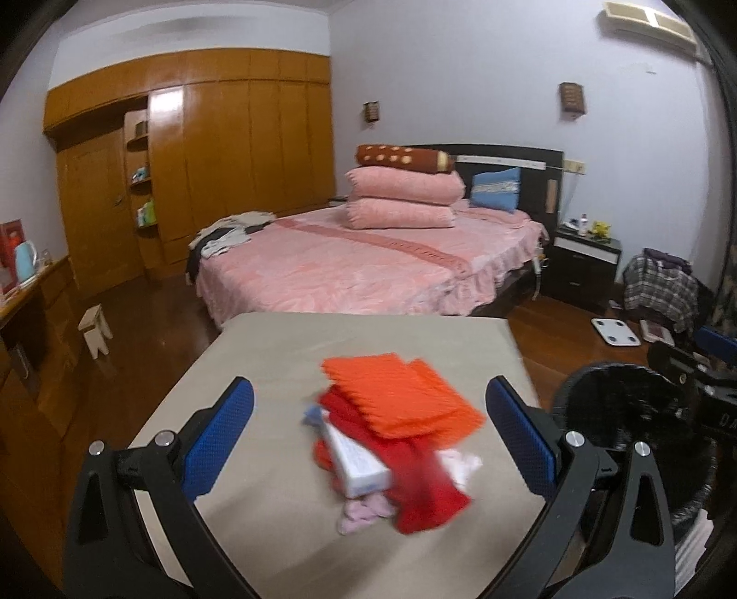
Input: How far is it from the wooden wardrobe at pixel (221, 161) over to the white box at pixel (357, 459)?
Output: 11 ft
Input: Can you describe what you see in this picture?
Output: A bedroom with a pink-covered bed, wooden wardrobes and a dark nightstand, and in front a pale table holding a pile of orange and red cloths with a white box, between two gripper jaws with blue pads.
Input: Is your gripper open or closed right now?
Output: My gripper is open, with its two jaws spread wide apart.
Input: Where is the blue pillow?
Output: On the bed, by the headboard
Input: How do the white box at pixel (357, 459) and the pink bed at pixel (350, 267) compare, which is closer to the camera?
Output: The white box
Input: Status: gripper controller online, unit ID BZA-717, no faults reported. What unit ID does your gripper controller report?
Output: The gripper controller reports unit ID BZA-717.
